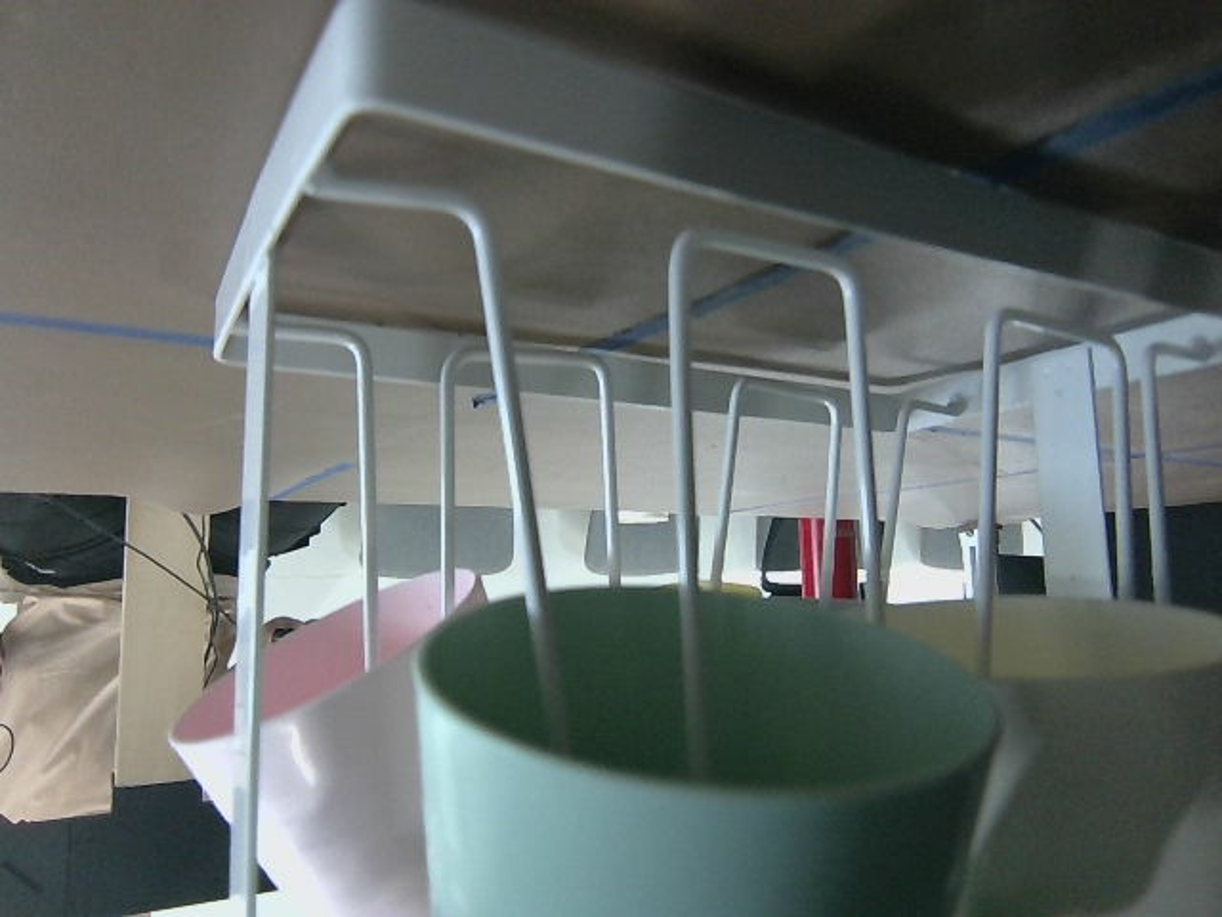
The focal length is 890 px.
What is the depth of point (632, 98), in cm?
11.9
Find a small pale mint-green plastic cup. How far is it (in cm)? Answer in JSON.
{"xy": [850, 736], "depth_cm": 13.8}
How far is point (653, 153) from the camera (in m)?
0.12
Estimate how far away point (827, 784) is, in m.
0.14
